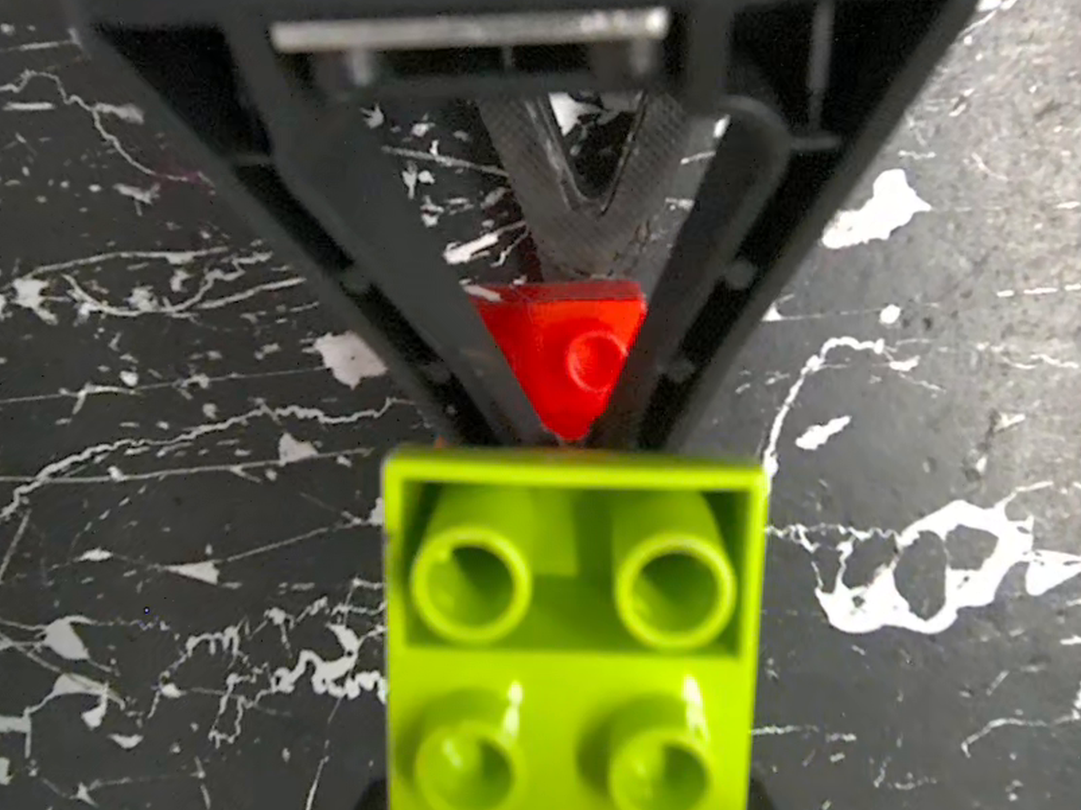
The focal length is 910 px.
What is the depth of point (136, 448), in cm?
18.2
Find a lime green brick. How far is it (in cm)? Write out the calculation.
Position in the image: (566, 567)
Opposite edges: (387, 719), (749, 727)
Apparent span = √((749 - 387)² + (727 - 719)²) = 362 px
Physical span ≈ 3.3 cm
Distance from the camera = focal length · physical span / apparent span = 910 · 3.3 / 362 = 8.3 cm
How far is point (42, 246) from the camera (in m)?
0.176
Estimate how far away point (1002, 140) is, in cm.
16.8
